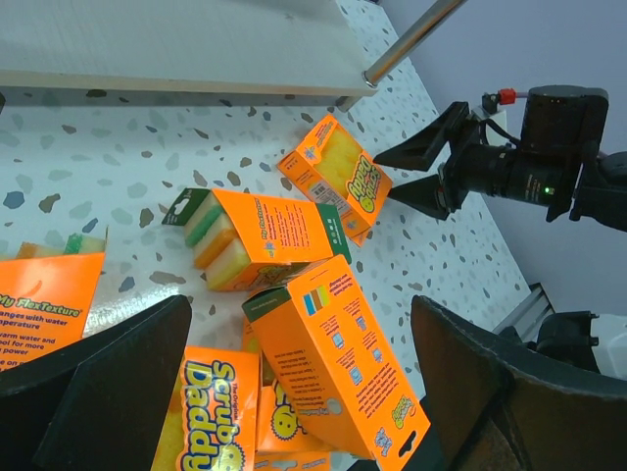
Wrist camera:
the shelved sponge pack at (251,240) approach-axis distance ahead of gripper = 0.129 meters.
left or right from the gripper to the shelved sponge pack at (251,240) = Left.
